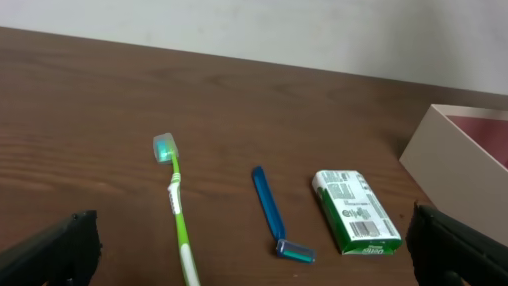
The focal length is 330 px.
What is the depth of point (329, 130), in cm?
47.0
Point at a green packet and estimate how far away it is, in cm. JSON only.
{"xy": [361, 225], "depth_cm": 29.2}
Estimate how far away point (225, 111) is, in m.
0.456
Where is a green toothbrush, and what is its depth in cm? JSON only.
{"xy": [166, 152], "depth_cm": 34.5}
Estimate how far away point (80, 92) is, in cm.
42.6
